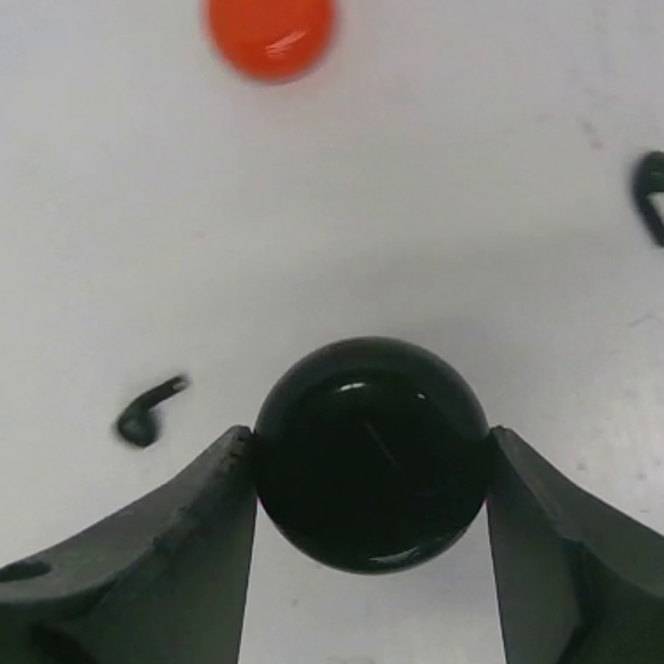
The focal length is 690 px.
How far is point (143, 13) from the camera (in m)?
0.272
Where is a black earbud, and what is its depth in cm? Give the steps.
Position in the image: (138, 427)
Opposite edges: (129, 443), (164, 382)
Size in pixels = √((164 − 129)² + (443 − 382)²) = 70 px
True size ≈ 2.6 cm
Distance = focal length × true size ÷ size in pixels = 690 × 2.6 ÷ 70 = 25.6 cm
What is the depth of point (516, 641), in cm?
11.8
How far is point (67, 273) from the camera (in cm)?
27.1
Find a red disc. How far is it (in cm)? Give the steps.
Position in the image: (270, 4)
Opposite edges: (206, 10), (333, 10)
Size in pixels = 333 − 206 = 127 px
True size ≈ 4.8 cm
Distance = focal length × true size ÷ size in pixels = 690 × 4.8 ÷ 127 = 26.1 cm
